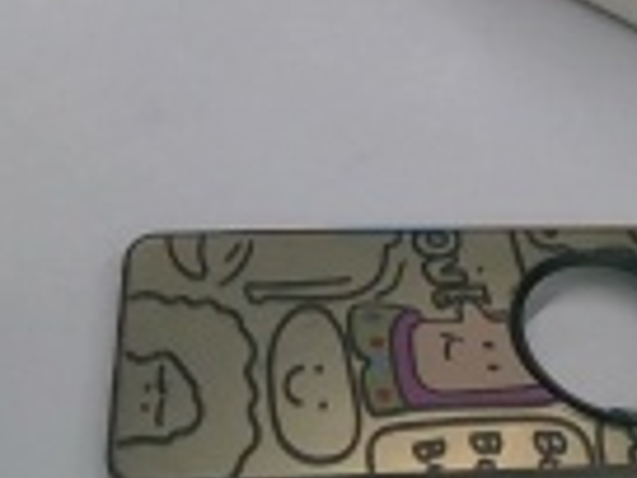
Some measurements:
Operator: Check if the spot at pixel column 142, row 152 is closer to camera than the spot at pixel column 166, row 311. Yes or no?
Robot: No.
Operator: Which one's nearer, the spot at pixel column 30, row 44 or the card at column 419, row 358?
Robot: card at column 419, row 358
Operator: Determine whether the spot at pixel column 259, row 91 is positioned farther from the camera than the spot at pixel column 470, row 335. Yes or no?
Robot: Yes.
Operator: what depth is the spot at pixel column 283, row 405 at
In mm, please. Leave out the unit.
Robot: 249
Operator: Does the spot at pixel column 189, row 466 sit beyond the 500 millimetres mark from the camera? Yes or no?
Robot: No.
Operator: Next, the distance between the spot at pixel column 189, row 466 and the card at column 419, row 358. In mm, please. Leave out the unit.
Robot: 63
